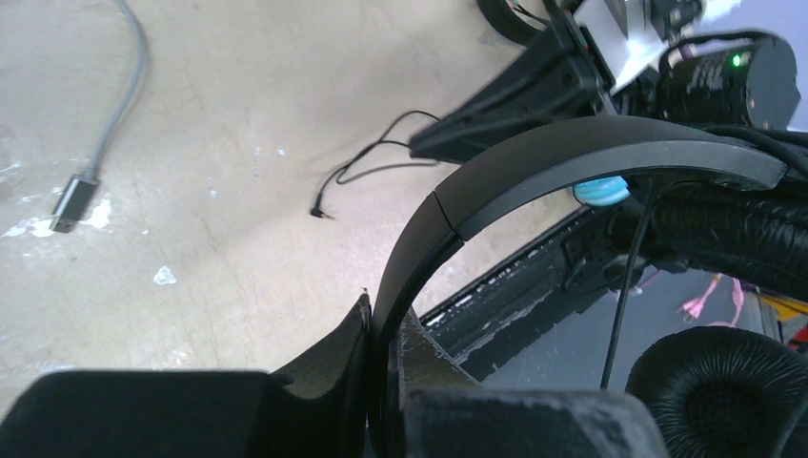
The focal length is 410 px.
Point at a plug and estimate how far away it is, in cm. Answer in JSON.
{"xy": [74, 202], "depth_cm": 31.7}
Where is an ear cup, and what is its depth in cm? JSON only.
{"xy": [717, 379], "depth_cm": 14.7}
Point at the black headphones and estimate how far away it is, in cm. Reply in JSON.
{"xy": [579, 150], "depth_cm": 8.4}
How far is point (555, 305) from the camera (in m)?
0.55
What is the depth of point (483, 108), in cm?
27.9
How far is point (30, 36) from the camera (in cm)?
30.0
